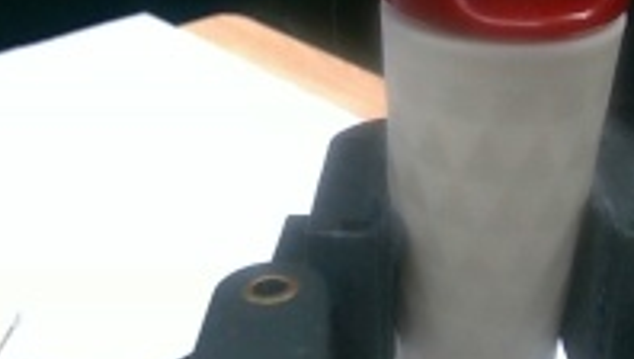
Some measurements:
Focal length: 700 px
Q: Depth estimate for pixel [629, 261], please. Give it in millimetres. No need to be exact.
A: Approximately 73 millimeters.
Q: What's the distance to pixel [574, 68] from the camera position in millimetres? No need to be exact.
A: Approximately 68 millimeters.
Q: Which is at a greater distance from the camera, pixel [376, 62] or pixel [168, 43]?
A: Pixel [376, 62].
